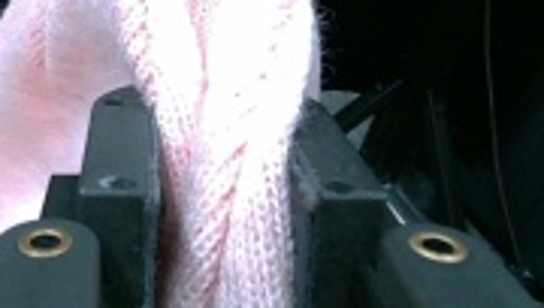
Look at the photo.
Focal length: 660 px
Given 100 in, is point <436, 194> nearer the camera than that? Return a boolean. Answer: true
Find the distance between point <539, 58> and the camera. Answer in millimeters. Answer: 1435 mm
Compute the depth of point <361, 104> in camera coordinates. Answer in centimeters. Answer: 158.7 cm
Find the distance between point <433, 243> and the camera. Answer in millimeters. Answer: 75 mm
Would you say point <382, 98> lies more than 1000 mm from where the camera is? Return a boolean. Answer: true
